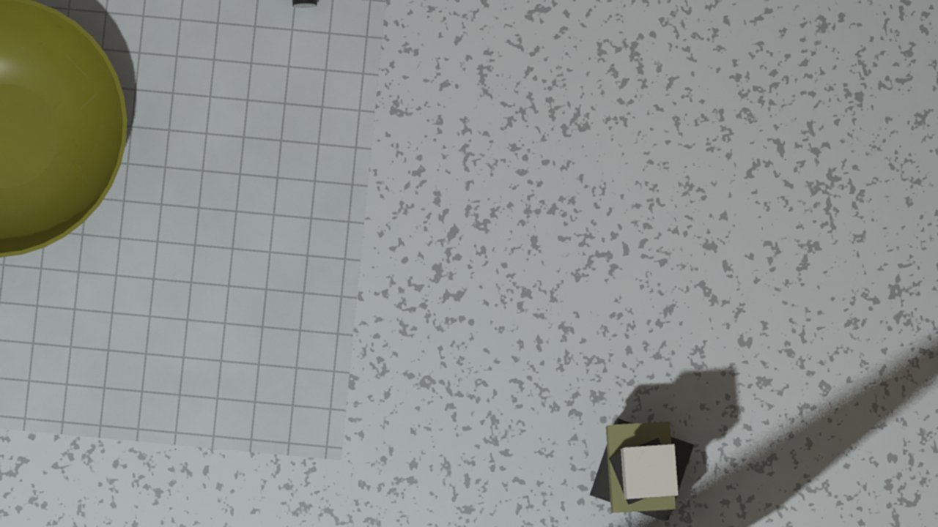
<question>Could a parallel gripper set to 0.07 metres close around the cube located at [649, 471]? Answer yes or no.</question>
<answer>Yes.</answer>
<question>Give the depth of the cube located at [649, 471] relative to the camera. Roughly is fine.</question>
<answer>2.0 metres.</answer>
